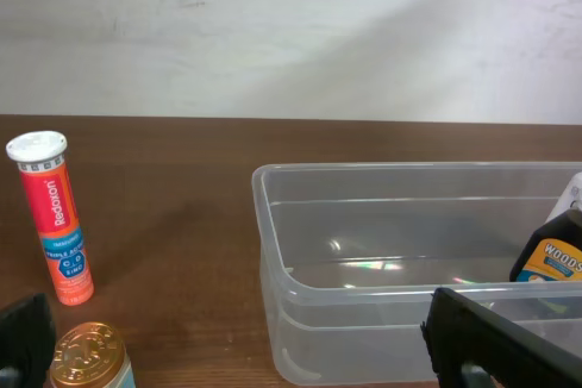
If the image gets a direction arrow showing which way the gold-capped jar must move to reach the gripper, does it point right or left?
right

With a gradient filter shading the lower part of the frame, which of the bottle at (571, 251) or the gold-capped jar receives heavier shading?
the gold-capped jar

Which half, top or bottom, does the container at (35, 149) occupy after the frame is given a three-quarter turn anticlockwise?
top

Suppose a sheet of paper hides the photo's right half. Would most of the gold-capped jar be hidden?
no

